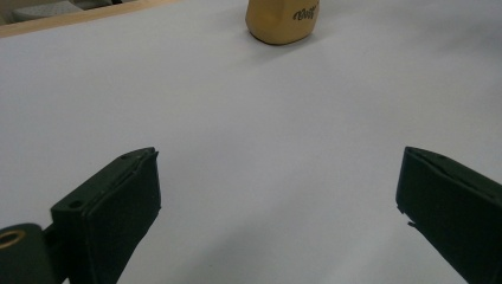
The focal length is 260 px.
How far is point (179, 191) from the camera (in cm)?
16.0
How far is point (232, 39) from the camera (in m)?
0.301
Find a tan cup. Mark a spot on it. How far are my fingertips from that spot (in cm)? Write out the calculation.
Where the fingertips would meet: pixel (273, 159), depth: about 11.4 cm
Tan cup: pixel (281, 20), depth: about 27.1 cm
Ahead = object depth - fingertip depth = 27.1 - 11.4 = 15.7 cm
Right of the fingertips: about 2.2 cm
Down from the fingertips: about -13.6 cm
Straight-line distance = sqrt(ahead^2 + right^2 + down^2) = sqrt(15.7^2 + 2.2^2 + (-13.6)^2) = 20.9 cm
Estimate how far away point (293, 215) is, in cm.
15.2
